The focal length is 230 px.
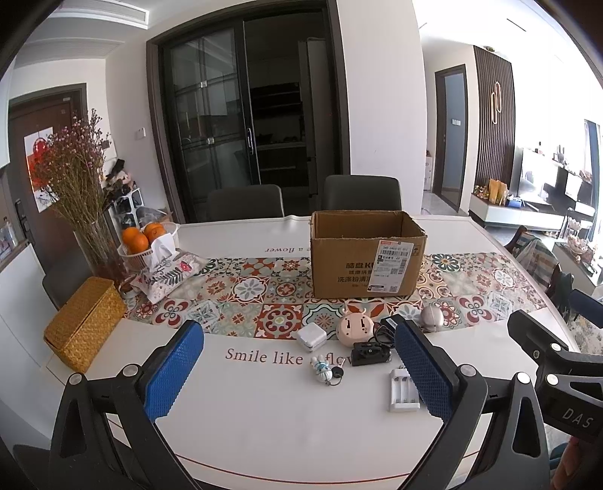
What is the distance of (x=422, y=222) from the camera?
32.05 inches

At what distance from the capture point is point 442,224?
0.796 metres

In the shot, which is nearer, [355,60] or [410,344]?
[410,344]

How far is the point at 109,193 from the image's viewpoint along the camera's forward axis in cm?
150.6

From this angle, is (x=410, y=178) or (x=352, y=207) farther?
(x=410, y=178)

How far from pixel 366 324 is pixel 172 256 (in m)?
0.540

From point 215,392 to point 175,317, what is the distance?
0.789 feet

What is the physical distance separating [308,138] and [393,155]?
704 millimetres

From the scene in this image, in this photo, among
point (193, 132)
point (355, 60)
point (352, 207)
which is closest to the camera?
point (352, 207)

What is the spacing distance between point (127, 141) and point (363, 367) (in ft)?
7.902

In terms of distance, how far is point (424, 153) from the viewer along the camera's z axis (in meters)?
1.448

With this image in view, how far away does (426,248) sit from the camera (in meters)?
0.656

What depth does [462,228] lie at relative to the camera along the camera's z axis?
0.752 meters

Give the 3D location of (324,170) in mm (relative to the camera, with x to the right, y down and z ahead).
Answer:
(210, -708, 1822)

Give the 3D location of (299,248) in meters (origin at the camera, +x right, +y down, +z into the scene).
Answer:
(0.002, -0.026, 0.721)

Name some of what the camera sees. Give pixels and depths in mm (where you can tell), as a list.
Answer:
- woven yellow box [85,330]
- table [264,415]: 299 mm
- pink round gadget [354,330]: 394 mm
- white battery charger [402,390]: 303 mm
- open cardboard box [368,254]: 441 mm
- white cube charger [311,336]: 400 mm

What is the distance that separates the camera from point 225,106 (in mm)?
1483

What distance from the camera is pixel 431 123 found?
288.7 centimetres
